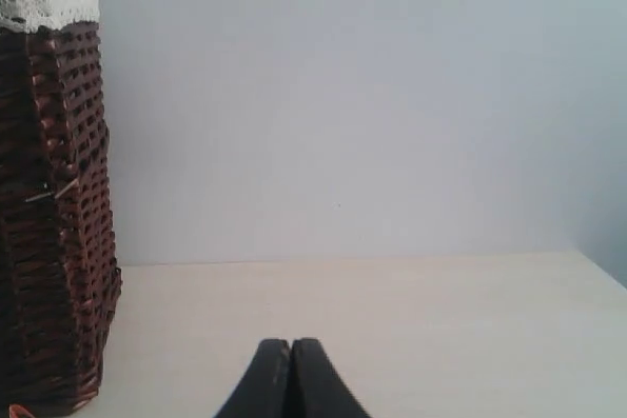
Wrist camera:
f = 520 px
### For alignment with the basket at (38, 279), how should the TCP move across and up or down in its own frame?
19.0 centimetres left / 10.4 centimetres down

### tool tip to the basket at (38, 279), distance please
34.5 centimetres

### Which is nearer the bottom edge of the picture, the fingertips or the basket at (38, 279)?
the fingertips

